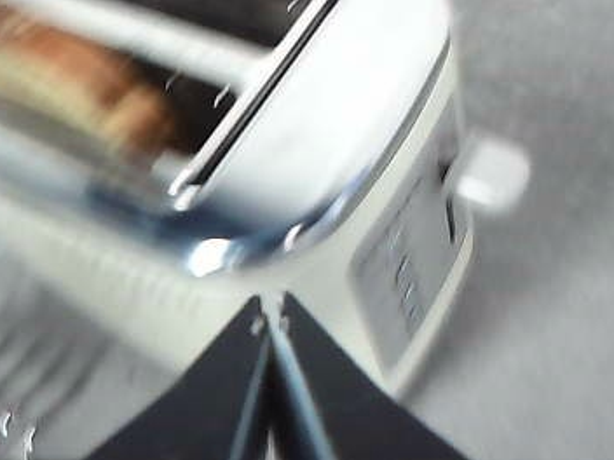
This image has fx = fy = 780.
Distance (the point at (386, 201), the button located at (487, 171)): 4.7 cm.
measured depth of the point at (386, 201): 26.9 cm.
the toaster located at (224, 122) z distance from camera: 26.6 cm.
Distance (the toaster located at (224, 122), the slice located at (51, 79)): 6.1 cm.
3D dist the point at (302, 293) to the point at (93, 222): 7.4 cm.
